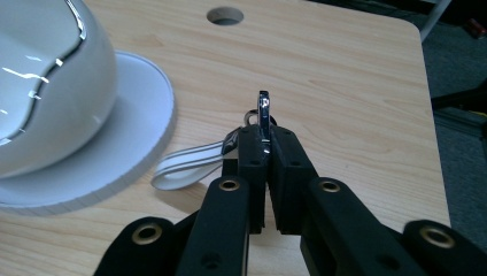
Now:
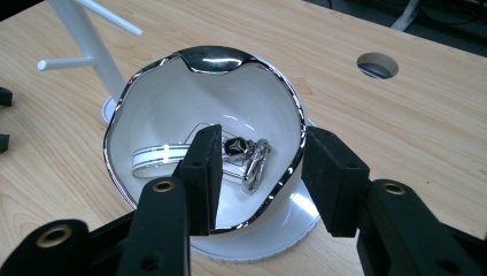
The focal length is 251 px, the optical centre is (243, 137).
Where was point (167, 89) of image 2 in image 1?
out of view
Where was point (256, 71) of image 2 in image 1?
out of view
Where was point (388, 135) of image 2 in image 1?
[233, 67]
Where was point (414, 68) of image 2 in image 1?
[256, 14]
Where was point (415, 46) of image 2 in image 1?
out of view
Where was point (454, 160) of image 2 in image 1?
[289, 76]
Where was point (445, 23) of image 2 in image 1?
hidden
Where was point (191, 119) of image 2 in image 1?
out of view
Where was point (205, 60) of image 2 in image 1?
out of view
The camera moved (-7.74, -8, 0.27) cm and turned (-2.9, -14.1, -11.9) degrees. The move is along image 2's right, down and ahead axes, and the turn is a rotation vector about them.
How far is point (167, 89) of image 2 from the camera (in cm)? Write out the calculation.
In image 1: out of view, so can't triangulate
Depth by eye ≈ 19.4 cm
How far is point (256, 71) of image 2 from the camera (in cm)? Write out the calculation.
In image 1: out of view, so can't triangulate
Depth by eye ≈ 16.4 cm
